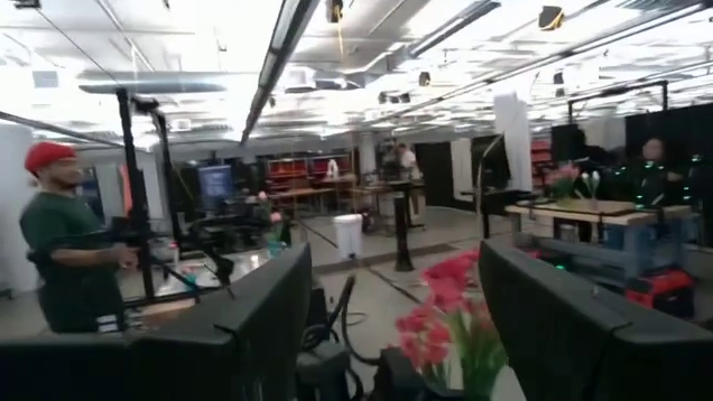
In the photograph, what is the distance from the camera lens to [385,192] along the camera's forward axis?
5395 millimetres

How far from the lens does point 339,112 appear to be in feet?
16.766

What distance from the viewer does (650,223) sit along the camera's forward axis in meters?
2.825

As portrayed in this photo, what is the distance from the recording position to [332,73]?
15.975ft

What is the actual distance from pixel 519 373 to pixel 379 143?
5.332 m

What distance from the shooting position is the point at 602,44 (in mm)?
3534

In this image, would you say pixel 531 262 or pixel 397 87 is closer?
pixel 531 262

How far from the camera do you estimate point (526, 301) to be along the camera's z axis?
81 millimetres

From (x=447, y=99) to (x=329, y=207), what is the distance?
2279 mm

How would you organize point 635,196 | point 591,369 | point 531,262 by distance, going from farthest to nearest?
1. point 635,196
2. point 531,262
3. point 591,369

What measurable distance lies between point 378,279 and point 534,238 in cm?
171.3

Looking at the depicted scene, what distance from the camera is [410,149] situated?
5.336 meters

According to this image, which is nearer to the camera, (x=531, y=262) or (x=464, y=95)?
(x=531, y=262)

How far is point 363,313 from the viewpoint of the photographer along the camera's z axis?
333.2cm

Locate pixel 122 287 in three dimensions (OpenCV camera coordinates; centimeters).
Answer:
(-119.9, 44.5, 184.8)

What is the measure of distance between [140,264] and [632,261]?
3310mm

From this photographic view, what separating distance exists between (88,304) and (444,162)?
4607mm

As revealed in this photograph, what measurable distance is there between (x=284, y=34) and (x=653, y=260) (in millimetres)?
3241

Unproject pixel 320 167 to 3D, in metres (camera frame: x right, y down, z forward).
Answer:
(-0.529, -0.480, 5.272)

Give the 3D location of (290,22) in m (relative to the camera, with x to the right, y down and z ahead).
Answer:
(-0.416, -1.126, 2.285)

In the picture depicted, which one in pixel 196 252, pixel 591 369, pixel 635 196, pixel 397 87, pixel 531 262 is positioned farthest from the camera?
pixel 397 87

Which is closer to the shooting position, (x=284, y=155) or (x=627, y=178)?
(x=627, y=178)

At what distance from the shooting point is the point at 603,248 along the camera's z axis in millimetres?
2943
